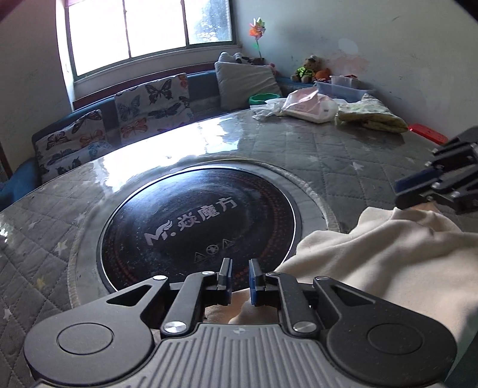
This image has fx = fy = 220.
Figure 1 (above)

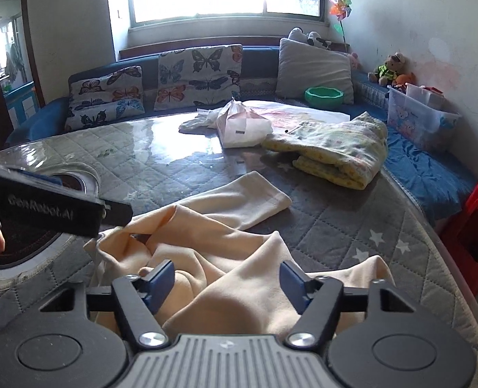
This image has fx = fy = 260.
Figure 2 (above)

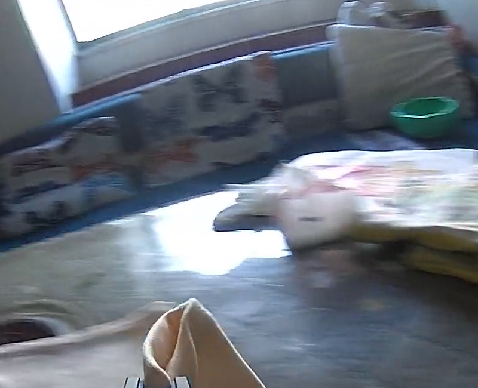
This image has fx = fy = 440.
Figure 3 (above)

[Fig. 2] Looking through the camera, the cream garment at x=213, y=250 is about 242 millimetres away.
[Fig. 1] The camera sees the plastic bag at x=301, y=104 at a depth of 472 millimetres.
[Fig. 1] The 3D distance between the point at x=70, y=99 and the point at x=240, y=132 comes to 1851 millimetres.
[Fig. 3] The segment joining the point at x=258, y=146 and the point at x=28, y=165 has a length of 1024 millimetres.
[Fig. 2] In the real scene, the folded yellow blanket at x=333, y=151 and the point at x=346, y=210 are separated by 89 millimetres, point to point.
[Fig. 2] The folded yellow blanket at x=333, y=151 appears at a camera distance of 344 millimetres.
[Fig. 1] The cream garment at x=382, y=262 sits 146 millimetres from the camera.
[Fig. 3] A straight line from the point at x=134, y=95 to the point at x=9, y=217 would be 762 millimetres long.
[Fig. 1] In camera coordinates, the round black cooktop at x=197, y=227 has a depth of 240 millimetres.
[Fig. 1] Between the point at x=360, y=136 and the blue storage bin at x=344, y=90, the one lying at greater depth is the blue storage bin at x=344, y=90.
